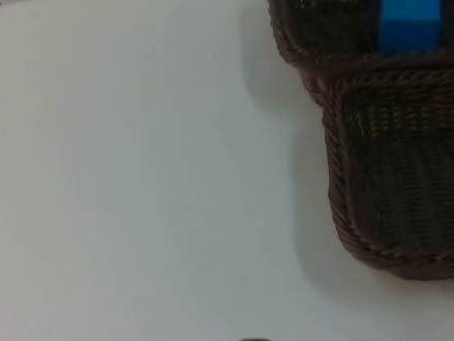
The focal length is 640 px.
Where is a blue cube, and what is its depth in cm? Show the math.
Location: (409, 21)
Edges: (380, 20), (439, 20)
Size in pixels = 439 - 380 = 59 px
True size ≈ 5.0 cm
Distance = focal length * true size / size in pixels = 640 * 5.0 / 59 = 54.2 cm
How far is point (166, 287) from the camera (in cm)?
46.7
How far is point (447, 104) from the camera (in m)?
0.53
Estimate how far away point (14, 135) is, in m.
0.57
